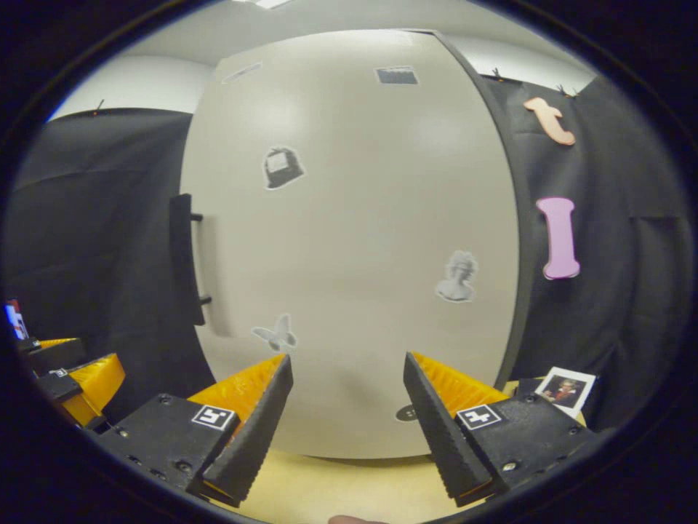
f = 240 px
> Depth reading at point (399, 292)? Measure in cm. Format: JSON
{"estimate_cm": 22.0}
> Estimate the distance from the camera to point (420, 298). Measure in cm. Format: JSON
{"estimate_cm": 21.9}
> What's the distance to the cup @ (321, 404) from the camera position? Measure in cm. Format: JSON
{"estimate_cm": null}
